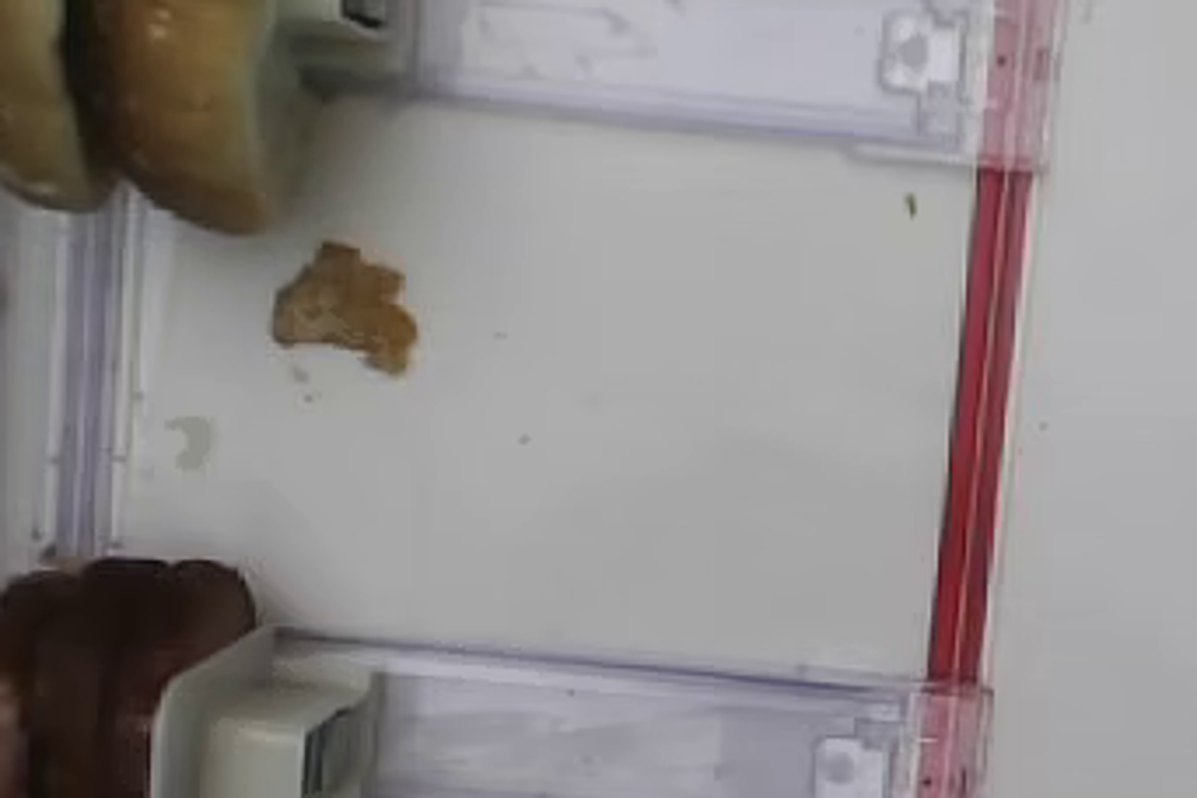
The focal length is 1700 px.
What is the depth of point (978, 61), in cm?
31.3
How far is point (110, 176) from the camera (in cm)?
26.1
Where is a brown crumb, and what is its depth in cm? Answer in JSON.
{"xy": [341, 302], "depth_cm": 31.5}
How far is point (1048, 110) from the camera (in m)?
0.314
